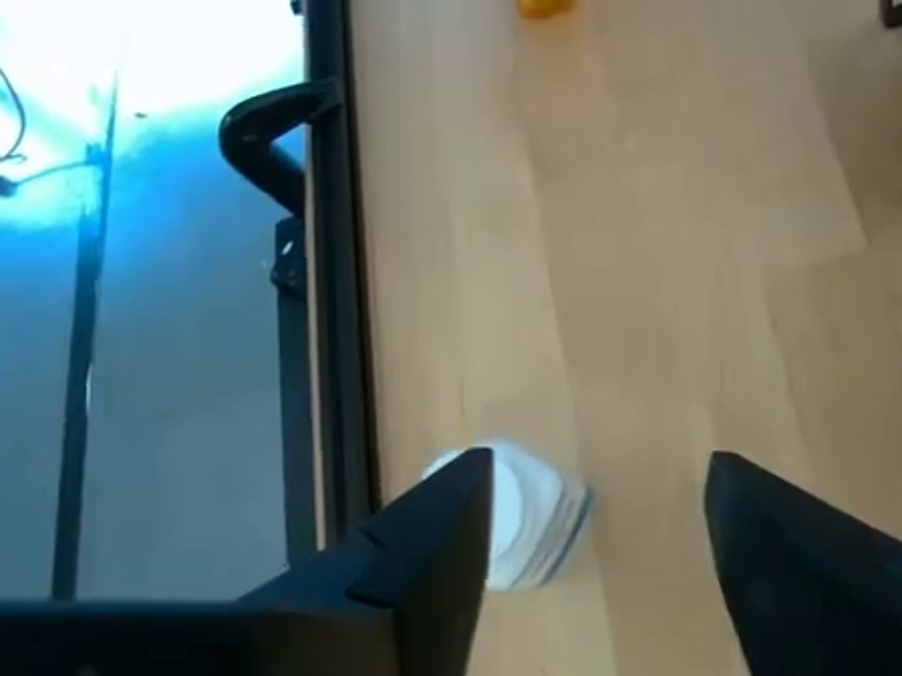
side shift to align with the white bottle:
0.010m left
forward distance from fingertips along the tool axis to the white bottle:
0.098m
